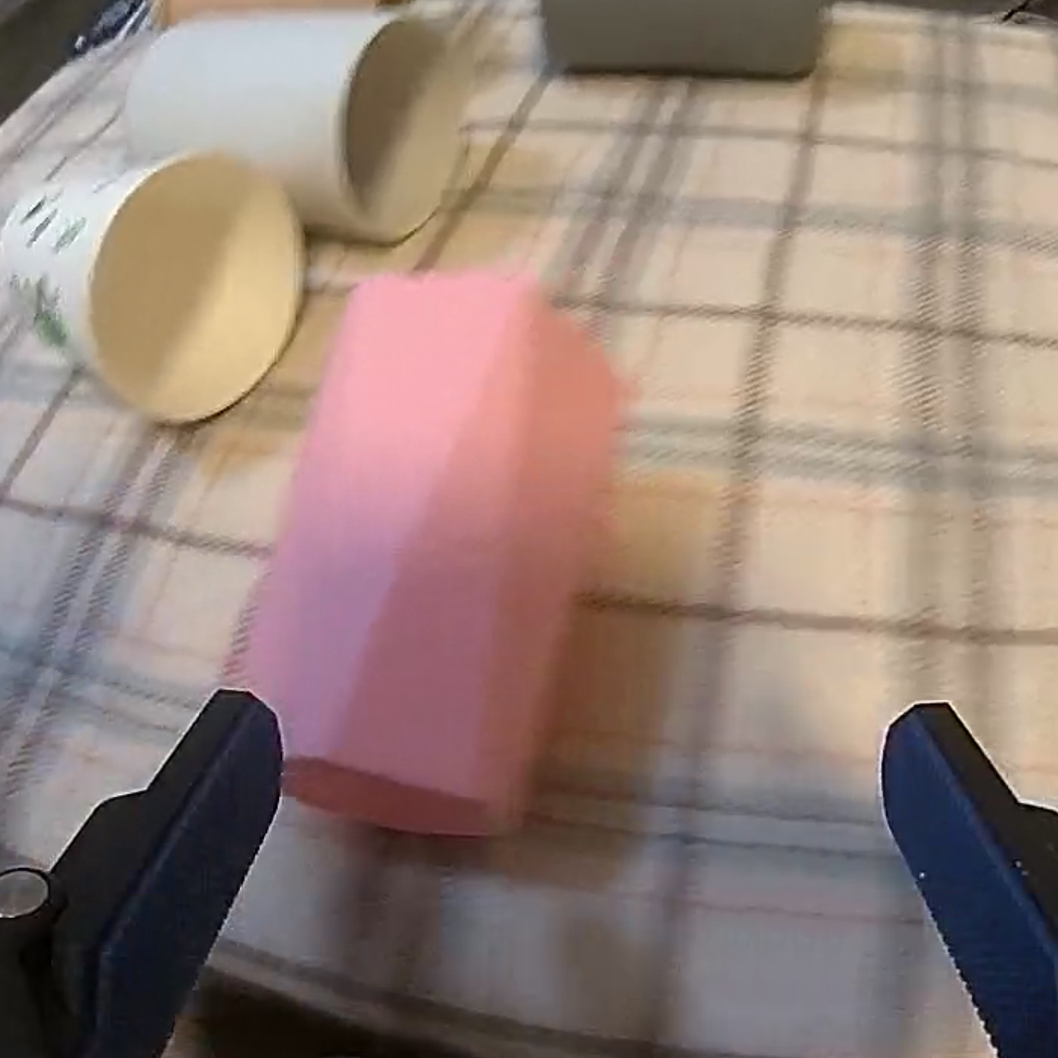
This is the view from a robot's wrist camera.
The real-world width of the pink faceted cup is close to 2 inches.
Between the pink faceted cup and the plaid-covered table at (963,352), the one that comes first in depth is the pink faceted cup.
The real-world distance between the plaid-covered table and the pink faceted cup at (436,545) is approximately 6 inches.
